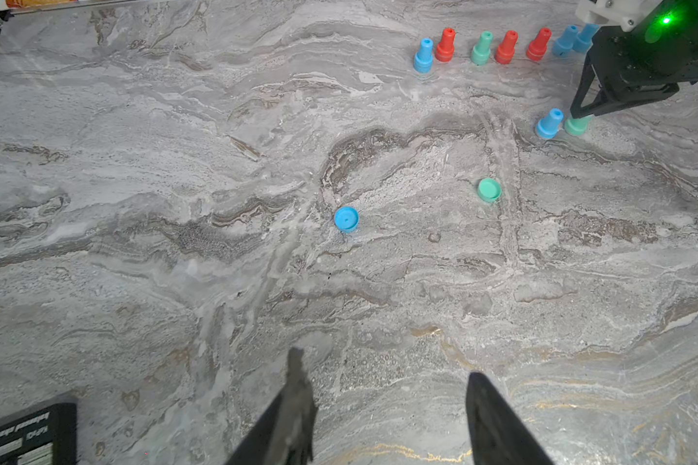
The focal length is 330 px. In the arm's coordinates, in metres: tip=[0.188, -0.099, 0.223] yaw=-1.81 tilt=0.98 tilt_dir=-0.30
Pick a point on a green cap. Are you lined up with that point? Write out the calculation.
Green cap: pixel (489, 188)
Spot straight below the gripper: (368, 398)
Error right in the image ≈ 0.135 m
Error up in the image ≈ 0.202 m
Image right, in the arm's axes = (cos(yaw), sin(yaw)) = (cos(-1.81), sin(-1.81)) = (-0.237, -0.972)
Image up, in the arm's axes = (-sin(yaw), cos(yaw)) = (0.972, -0.237)
Move = error right × image right + error up × image up = 0.135 × (-0.237, -0.972) + 0.202 × (0.972, -0.237) = (0.164, -0.179) m
New position = tip + move = (0.188, -0.099) + (0.164, -0.179) = (0.352, -0.278) m
Length of the move = √(0.164² + (-0.179)²) = 0.243 m
Lined up (within 0.02 m)? 0.243 ≥ 0.02, so no
